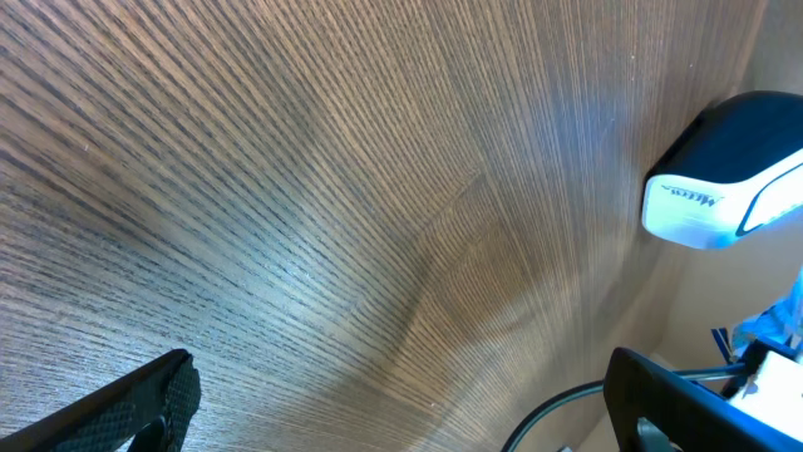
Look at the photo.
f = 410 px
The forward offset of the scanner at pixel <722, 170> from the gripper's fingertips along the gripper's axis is 0.19 metres.
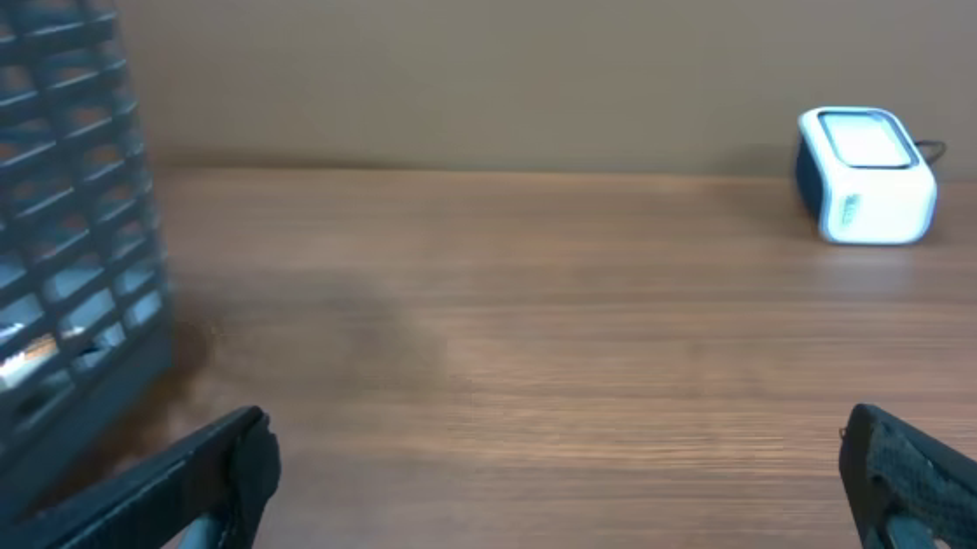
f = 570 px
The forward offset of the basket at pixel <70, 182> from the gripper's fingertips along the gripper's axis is 0.17 metres.
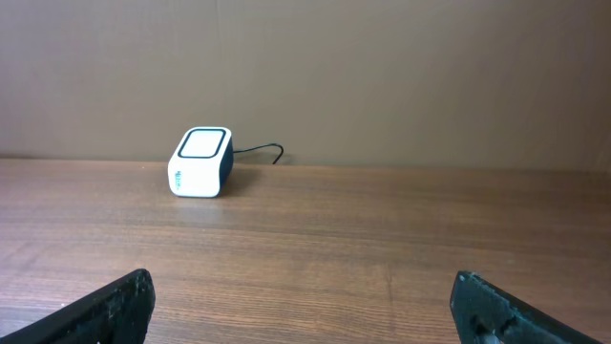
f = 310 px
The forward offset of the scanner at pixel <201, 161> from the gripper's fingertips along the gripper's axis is 0.39 metres.
